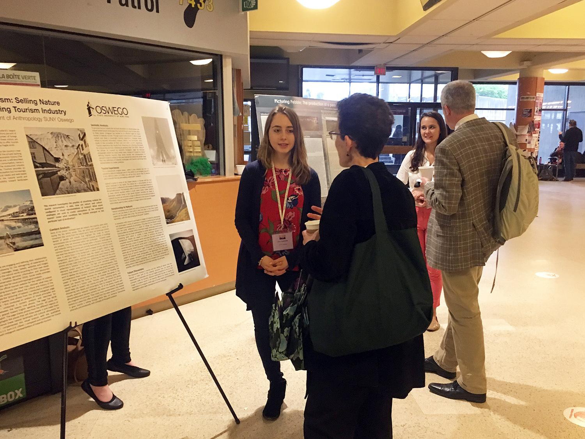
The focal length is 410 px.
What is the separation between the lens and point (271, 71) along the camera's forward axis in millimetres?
8148

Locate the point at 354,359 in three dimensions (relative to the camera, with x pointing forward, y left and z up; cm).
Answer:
(135, -21, -46)

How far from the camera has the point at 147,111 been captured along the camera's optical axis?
1811mm

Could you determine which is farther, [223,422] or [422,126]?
[422,126]

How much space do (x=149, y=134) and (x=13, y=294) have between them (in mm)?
835

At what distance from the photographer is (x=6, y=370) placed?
2.14 meters

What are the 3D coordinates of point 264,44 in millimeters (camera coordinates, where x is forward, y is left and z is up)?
(6727, 459, 2876)

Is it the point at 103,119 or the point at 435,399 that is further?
the point at 435,399

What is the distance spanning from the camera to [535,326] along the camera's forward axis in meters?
3.18

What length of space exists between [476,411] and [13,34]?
372cm

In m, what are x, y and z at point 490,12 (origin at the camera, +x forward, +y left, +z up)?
(4.88, -2.36, 2.47)

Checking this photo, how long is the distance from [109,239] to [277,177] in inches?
32.4

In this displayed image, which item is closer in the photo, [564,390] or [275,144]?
[275,144]

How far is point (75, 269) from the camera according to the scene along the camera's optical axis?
1456 mm

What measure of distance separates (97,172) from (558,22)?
724 cm

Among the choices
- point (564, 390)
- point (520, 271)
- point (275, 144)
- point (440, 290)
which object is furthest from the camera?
point (520, 271)

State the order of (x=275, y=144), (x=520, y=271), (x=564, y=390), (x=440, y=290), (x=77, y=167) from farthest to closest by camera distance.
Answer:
(x=520, y=271)
(x=440, y=290)
(x=564, y=390)
(x=275, y=144)
(x=77, y=167)

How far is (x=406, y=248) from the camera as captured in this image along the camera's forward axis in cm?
131

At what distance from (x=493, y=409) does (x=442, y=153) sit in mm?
1400

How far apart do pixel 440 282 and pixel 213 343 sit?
1711 millimetres

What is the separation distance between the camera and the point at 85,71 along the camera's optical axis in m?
3.33

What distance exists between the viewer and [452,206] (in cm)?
202

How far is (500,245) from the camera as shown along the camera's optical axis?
7.11 ft
